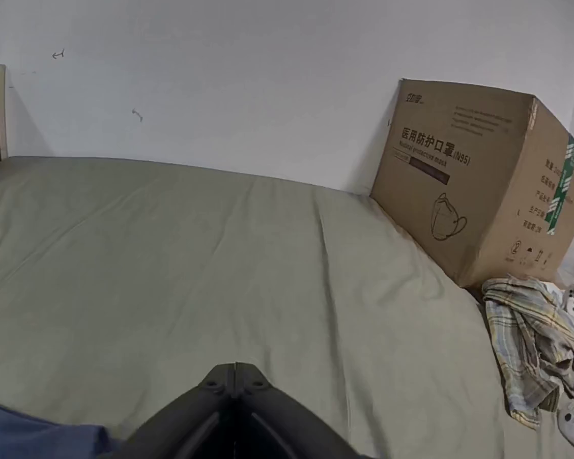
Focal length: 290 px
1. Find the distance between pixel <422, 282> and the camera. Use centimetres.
About 60.2 centimetres.
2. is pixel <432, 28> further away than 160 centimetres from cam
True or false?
False.
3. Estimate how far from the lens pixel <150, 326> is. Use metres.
About 0.311 metres.
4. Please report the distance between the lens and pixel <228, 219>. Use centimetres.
About 63.7 centimetres.
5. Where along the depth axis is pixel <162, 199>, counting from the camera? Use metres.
About 0.651 metres.
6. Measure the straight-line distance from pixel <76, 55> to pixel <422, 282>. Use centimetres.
About 124.3 centimetres.
